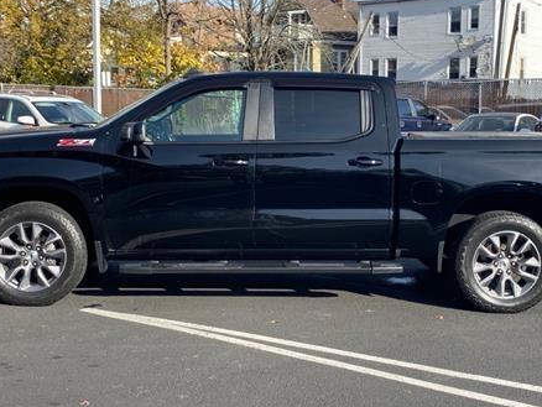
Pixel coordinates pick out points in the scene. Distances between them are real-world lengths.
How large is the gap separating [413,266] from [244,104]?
2728 millimetres

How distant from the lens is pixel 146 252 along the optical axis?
6.27 meters

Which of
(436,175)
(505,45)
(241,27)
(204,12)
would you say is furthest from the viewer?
(505,45)

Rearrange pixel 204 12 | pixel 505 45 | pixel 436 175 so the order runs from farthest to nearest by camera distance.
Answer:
pixel 505 45
pixel 204 12
pixel 436 175

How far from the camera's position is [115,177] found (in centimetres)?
616

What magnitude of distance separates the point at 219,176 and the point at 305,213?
75 centimetres

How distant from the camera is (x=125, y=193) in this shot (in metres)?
6.17

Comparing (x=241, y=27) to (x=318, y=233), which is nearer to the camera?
(x=318, y=233)

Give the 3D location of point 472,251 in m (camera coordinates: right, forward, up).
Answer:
(1.64, 6.17, -0.39)

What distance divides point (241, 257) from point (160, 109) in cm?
139

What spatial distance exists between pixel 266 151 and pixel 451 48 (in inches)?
1659

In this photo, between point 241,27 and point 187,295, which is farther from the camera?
point 241,27

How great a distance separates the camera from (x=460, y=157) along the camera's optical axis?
6088 millimetres

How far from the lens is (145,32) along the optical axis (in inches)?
1003

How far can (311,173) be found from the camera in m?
6.11

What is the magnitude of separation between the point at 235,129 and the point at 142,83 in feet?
69.1

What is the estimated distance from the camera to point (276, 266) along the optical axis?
20.3 feet

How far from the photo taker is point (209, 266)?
616 centimetres

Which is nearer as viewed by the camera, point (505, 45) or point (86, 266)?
point (86, 266)

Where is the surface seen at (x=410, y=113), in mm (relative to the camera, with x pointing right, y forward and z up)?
(4345, 23517, 2819)

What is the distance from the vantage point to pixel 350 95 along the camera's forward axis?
6276 mm

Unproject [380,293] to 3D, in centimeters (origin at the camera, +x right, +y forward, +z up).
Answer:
(98, 682, -81)

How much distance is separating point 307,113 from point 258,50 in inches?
415
